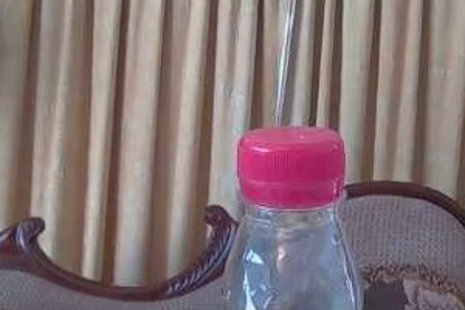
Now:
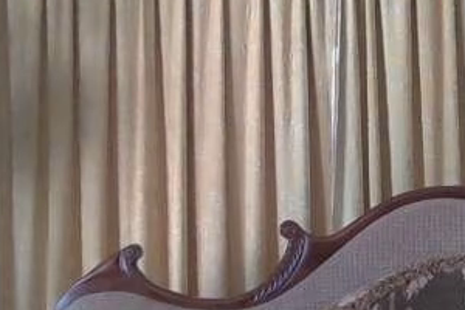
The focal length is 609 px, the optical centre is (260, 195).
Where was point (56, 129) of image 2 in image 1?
out of view
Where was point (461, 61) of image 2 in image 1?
[425, 43]
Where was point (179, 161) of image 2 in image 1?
[103, 125]
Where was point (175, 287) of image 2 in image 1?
[87, 268]
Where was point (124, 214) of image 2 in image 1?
[38, 179]
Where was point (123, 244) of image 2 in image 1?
[32, 213]
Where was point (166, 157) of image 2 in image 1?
[89, 119]
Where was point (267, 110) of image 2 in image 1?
[207, 77]
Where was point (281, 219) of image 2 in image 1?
[210, 201]
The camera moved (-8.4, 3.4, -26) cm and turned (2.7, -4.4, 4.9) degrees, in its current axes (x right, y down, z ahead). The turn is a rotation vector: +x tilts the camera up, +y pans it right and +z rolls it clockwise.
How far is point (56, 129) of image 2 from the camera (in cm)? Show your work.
Same point in image 1: out of view, so can't triangulate
Estimated depth ≈ 274.9 cm
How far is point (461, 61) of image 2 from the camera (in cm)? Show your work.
Same point in image 1: (425, 43)
Lens distortion: small
Without the rotation = (425, 43) rotated by (-2.7, 4.4, -4.9) degrees = (461, 54)
Parallax in y = 54 - 61 = -7 px, too small to triangulate
Estimated depth ≈ 253.0 cm
